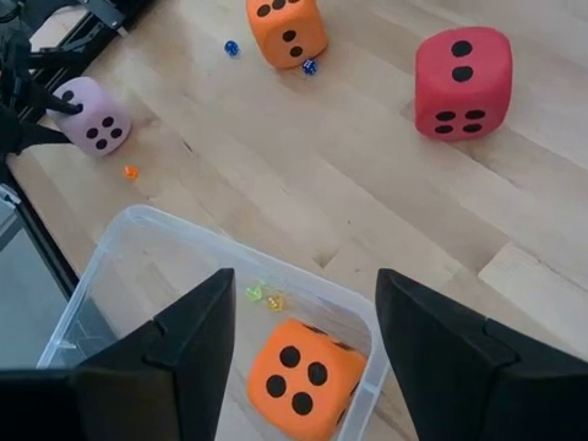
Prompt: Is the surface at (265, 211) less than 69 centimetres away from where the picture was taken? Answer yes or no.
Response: yes

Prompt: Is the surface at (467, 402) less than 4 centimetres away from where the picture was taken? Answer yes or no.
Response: no

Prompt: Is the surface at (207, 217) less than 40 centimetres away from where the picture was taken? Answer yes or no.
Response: no

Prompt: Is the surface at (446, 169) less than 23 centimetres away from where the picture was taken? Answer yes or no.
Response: no

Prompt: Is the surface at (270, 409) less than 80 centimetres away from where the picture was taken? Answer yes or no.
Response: yes

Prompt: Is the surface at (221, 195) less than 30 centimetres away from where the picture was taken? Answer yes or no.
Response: no

